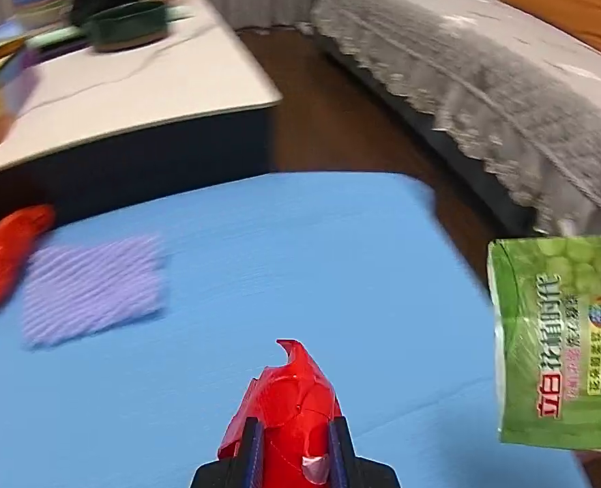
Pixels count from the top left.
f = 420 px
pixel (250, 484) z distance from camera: 3.1 inches
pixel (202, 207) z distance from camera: 16.4 inches
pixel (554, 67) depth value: 24.9 inches
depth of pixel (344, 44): 54.0 inches
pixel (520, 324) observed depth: 6.4 inches
